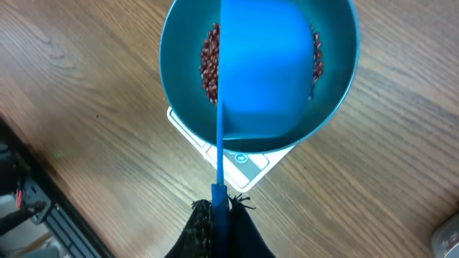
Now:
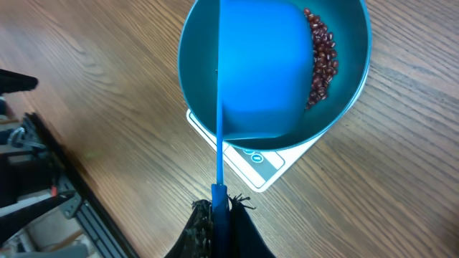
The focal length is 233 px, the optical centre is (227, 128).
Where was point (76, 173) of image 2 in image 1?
[44, 175]
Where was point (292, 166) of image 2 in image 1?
[276, 166]
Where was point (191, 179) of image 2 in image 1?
[172, 179]
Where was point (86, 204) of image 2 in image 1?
[57, 208]
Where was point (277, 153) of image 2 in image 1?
[261, 152]
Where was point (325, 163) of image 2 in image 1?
[308, 161]
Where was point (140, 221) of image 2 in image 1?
[117, 224]
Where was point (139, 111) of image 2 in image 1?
[115, 108]
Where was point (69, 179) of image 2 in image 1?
[36, 182]
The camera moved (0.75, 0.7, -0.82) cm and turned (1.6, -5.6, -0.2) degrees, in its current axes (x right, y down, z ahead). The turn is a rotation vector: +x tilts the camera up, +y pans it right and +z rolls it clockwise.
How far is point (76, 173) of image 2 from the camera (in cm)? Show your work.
Same point in image 1: (44, 175)
Lens distortion: small
Without the rotation = (44, 175) rotated by (-1.6, 5.6, 0.2) degrees = (77, 178)
Shift in y = 178 - 173 = 5 px, too small to triangulate
Depth by eye: about 47.2 cm
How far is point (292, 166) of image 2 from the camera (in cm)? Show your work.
Same point in image 1: (276, 166)
Lens distortion: small
Without the rotation = (276, 166) rotated by (-1.6, 5.6, 0.2) degrees = (301, 174)
Shift in x = 301 - 292 = 9 px, too small to triangulate
Depth by eye: about 29.4 cm
